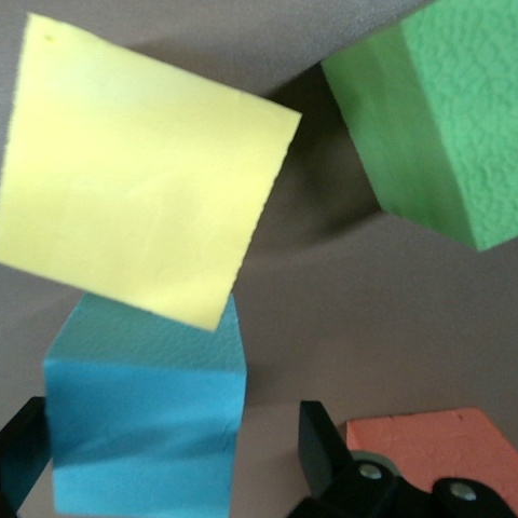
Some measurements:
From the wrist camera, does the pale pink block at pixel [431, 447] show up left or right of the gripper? Right.
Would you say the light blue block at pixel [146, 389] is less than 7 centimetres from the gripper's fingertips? Yes.
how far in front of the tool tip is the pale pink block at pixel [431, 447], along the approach 12 millimetres.
